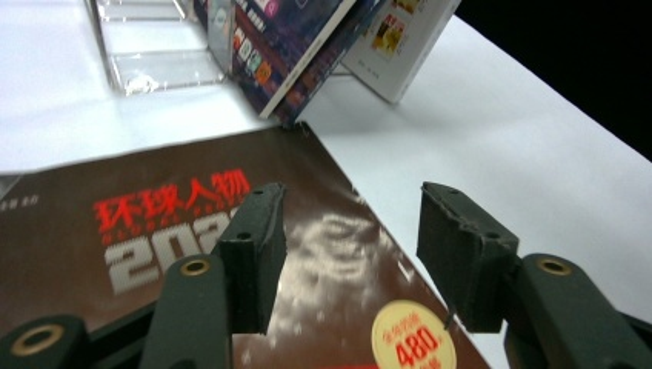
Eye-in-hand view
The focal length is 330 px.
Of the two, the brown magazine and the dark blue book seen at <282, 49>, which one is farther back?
dark blue book
